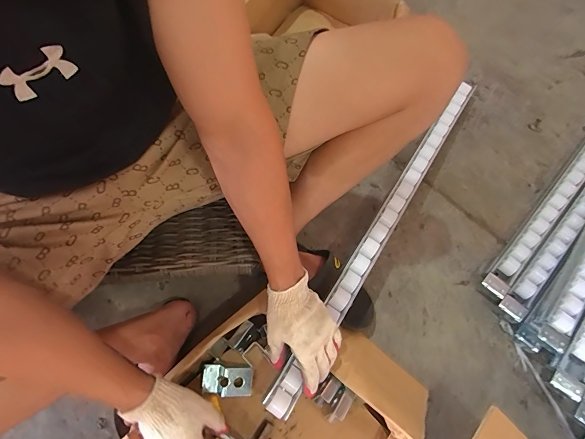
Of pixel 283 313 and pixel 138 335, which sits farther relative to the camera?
pixel 138 335

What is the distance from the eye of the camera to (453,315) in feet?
2.151

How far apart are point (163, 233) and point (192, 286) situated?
201 mm

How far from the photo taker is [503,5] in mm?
887

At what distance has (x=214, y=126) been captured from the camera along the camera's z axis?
32.4 cm

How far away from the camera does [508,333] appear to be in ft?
2.110

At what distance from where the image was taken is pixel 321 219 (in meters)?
0.719

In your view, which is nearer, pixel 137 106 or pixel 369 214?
pixel 137 106

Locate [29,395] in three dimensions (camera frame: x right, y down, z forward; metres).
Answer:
(-0.328, 0.219, 0.421)

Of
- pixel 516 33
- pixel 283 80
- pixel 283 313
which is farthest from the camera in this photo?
pixel 516 33

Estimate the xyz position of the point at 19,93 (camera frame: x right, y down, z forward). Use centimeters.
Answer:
(-18.8, -8.7, 23.1)

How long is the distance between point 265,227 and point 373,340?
388 millimetres

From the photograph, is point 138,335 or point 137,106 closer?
point 137,106

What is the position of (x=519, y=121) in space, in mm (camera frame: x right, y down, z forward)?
(539, -233, 795)

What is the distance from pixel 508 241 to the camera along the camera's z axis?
696mm

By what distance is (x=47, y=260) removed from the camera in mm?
397

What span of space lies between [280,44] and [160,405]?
478 mm

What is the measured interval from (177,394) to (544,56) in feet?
3.626

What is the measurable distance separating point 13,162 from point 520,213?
84.3cm

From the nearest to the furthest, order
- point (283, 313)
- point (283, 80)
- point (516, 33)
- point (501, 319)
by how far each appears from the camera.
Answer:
1. point (283, 80)
2. point (283, 313)
3. point (501, 319)
4. point (516, 33)

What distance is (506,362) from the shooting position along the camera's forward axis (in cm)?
63.2

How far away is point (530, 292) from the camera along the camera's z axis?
63.7 cm

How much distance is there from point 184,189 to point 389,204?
0.374 m
